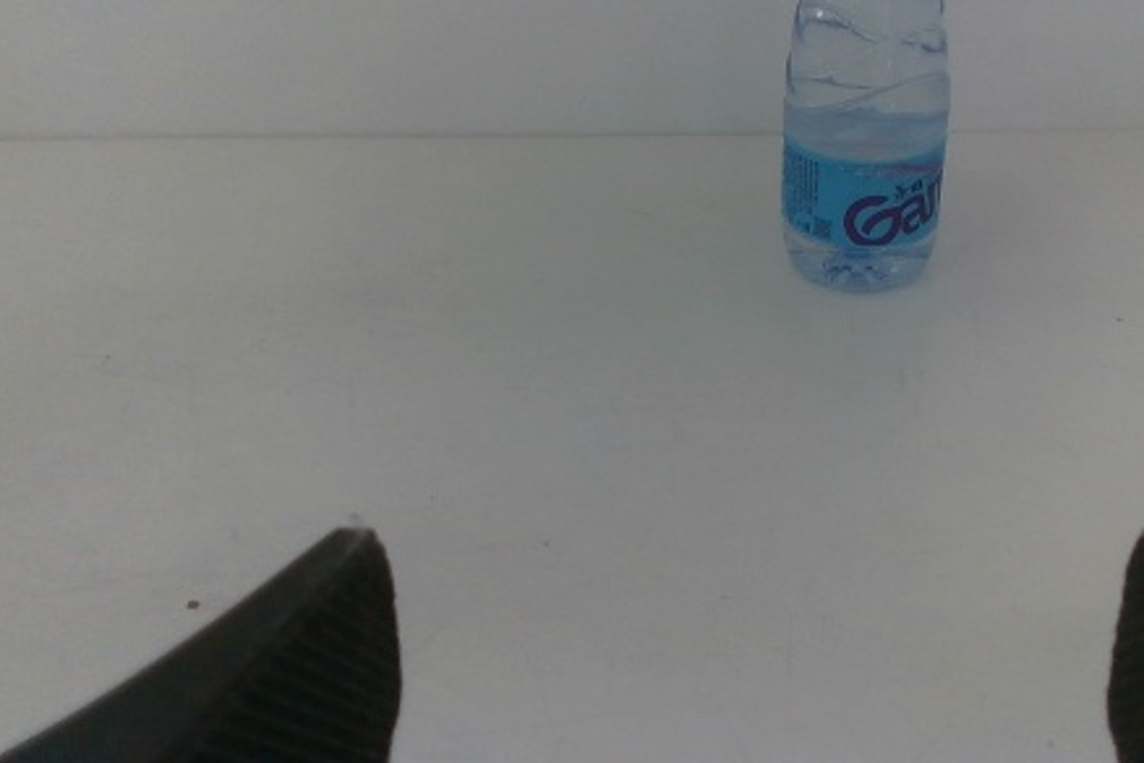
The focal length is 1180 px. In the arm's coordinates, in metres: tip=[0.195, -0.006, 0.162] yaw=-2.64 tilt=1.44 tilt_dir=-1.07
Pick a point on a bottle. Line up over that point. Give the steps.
Bottle: pixel (865, 105)
Spot straight below the gripper: below the picture
Offset right in the picture ≈ 0.056 m
Offset up in the picture ≈ 0.338 m
Picture right, in the arm's axes = (cos(yaw), sin(yaw)) = (cos(-2.64), sin(-2.64)) = (-0.877, -0.481)
Picture up, in the arm's axes = (-sin(yaw), cos(yaw)) = (0.481, -0.877)
Move = offset right × picture right + offset up × picture up = 0.056 × (-0.877, -0.481) + 0.338 × (0.481, -0.877) = (0.113, -0.323) m
New position = tip + move = (0.195, -0.006) + (0.113, -0.323) = (0.308, -0.329) m
Length of the move = √(0.113² + (-0.323)²) = 0.342 m
Lined up already (within 0.02 m)? 0.342 ≥ 0.02, so no
